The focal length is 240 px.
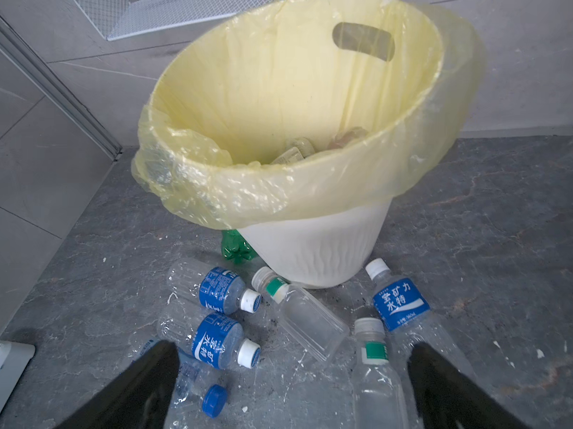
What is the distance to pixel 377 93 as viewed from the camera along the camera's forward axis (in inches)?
12.19

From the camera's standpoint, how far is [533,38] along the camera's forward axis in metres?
0.383

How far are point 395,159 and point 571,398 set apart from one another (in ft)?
1.243

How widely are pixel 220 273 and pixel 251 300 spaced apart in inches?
2.64

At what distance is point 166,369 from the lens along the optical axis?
8.7 cm

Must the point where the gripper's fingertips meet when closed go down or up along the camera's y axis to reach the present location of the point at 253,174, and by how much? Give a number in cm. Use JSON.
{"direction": "up", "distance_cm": 7.3}

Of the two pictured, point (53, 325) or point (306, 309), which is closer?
point (306, 309)

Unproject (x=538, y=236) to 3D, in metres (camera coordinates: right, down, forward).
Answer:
(0.405, 0.033, 0.376)

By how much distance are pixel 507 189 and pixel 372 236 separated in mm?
314

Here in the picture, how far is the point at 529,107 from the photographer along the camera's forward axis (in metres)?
0.466

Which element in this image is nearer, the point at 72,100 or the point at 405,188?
the point at 405,188

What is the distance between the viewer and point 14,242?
22.55 inches

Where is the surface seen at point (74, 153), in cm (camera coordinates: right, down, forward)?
(-58.8, -16.0, 68.5)

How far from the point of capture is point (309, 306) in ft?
1.114

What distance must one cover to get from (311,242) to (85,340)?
0.479 meters

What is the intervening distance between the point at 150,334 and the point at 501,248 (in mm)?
604

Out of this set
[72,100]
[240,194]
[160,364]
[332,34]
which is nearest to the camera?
[160,364]

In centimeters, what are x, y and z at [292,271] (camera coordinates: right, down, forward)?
(0.8, 7.6, 33.8)

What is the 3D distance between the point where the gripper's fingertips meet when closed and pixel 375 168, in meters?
0.115

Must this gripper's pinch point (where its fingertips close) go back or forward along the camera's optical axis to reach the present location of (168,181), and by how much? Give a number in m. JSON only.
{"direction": "forward", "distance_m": 0.079}

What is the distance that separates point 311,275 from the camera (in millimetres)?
339

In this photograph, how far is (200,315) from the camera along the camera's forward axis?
0.372 metres

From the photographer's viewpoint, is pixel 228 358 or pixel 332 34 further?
pixel 228 358

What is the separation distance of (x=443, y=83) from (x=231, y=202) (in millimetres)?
159

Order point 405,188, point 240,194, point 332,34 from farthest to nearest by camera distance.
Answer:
1. point 332,34
2. point 405,188
3. point 240,194

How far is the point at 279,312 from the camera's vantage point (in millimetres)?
352

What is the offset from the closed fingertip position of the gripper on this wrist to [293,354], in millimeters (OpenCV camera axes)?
(10, 149, 270)
